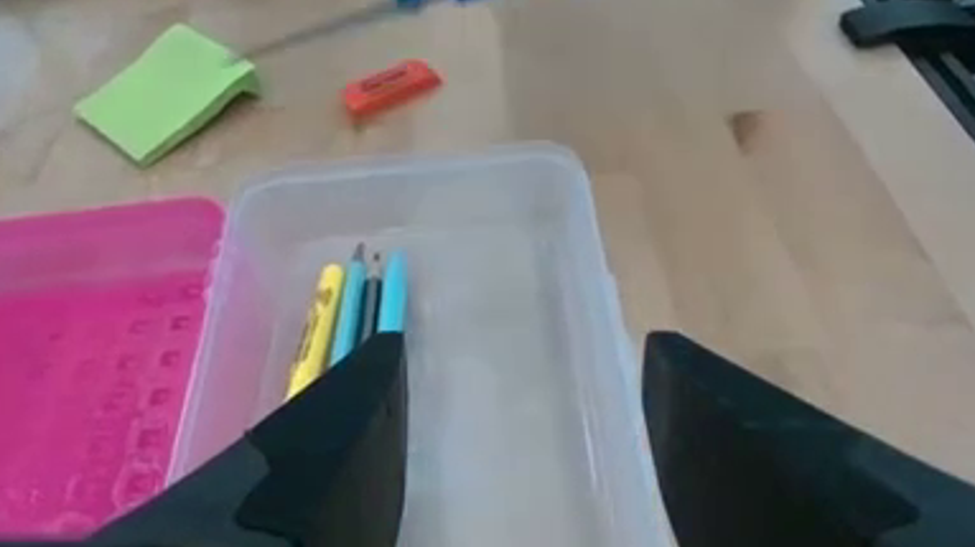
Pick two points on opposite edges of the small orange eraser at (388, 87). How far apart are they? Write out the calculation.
Real span ≈ 4.5 cm
Edges: (347, 104), (430, 71)
Span in pixels = sqrt((430 - 347)^2 + (104 - 71)^2) = 89 px
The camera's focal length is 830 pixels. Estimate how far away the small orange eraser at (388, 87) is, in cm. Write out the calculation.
Depth = focal length * real span / span in pixels = 830 * 4.5 / 89 = 42.0 cm
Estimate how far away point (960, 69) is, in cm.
36.9
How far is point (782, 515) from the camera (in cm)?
7.0
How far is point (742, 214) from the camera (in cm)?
32.0
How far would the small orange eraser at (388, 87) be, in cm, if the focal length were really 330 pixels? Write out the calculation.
Depth = focal length * real span / span in pixels = 330 * 4.5 / 89 = 16.7 cm
